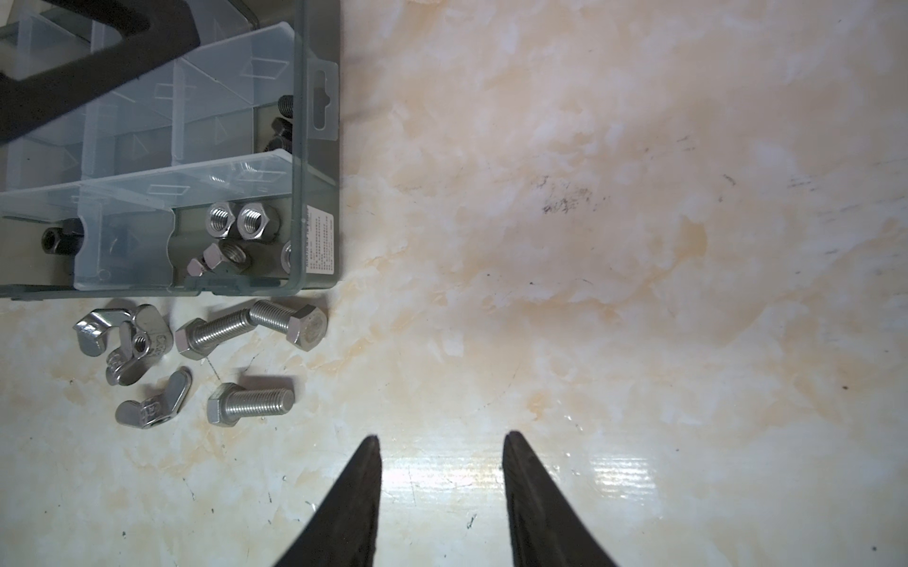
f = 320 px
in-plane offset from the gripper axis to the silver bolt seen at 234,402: 0.14 m to the left, then 0.08 m down
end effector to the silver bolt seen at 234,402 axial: 0.09 m
